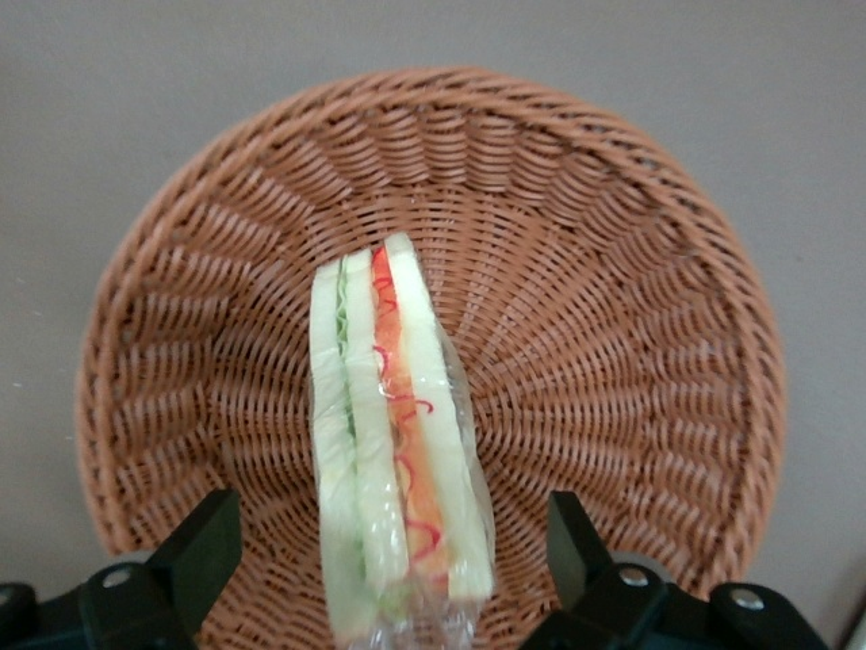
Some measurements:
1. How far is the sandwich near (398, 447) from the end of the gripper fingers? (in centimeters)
1.6 cm
